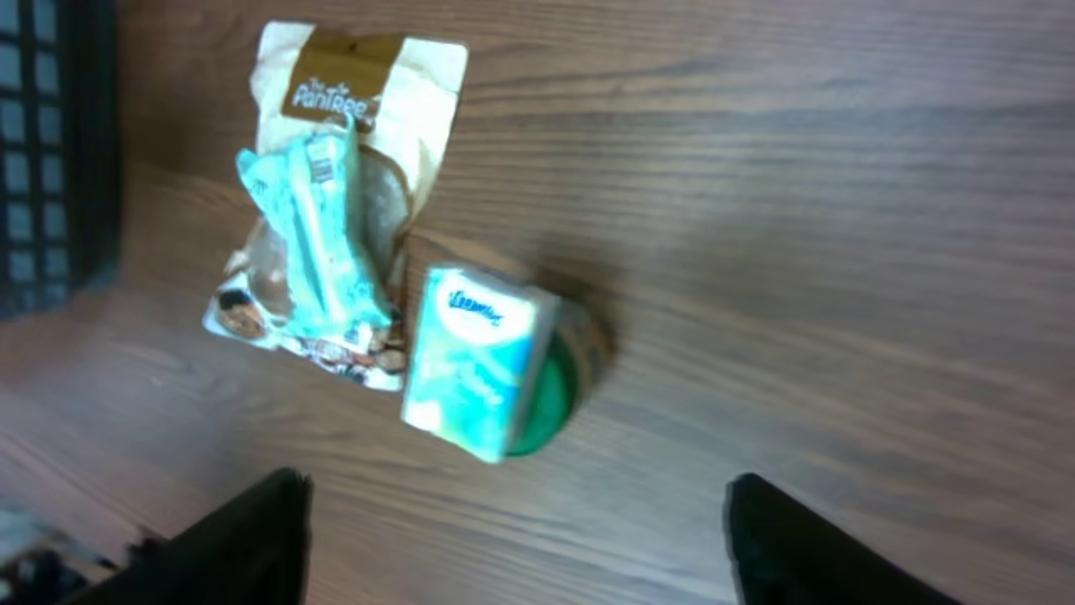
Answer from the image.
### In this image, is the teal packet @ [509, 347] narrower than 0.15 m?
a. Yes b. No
a. Yes

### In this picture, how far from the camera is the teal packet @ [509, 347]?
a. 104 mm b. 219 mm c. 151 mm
b. 219 mm

